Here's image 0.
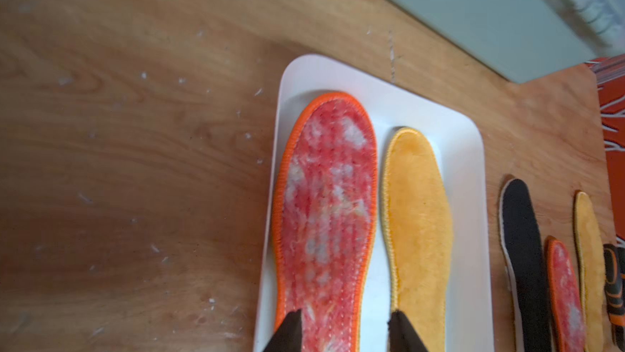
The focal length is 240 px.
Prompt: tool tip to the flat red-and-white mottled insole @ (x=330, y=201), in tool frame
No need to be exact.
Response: left: 1 cm; up: 1 cm; forward: 8 cm

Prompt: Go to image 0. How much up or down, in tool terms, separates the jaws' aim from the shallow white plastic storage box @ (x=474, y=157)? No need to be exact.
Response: up: 1 cm

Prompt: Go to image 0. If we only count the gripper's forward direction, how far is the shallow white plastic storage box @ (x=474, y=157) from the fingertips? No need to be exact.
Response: 15 cm

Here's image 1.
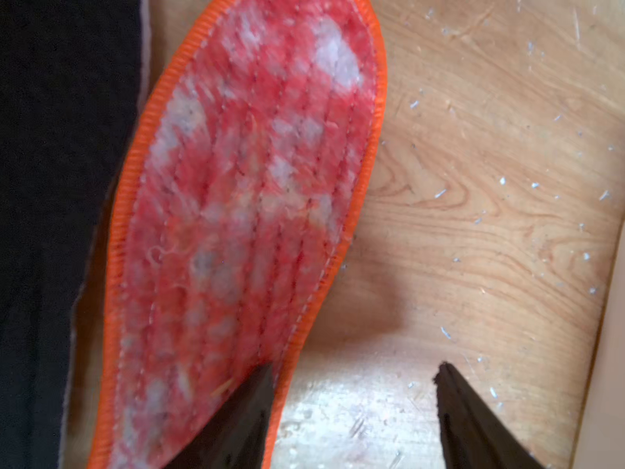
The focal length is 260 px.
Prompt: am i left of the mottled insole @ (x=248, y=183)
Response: nope

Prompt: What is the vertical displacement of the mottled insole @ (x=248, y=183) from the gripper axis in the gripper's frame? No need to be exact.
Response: up: 6 cm

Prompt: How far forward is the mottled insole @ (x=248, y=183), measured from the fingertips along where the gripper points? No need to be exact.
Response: 3 cm

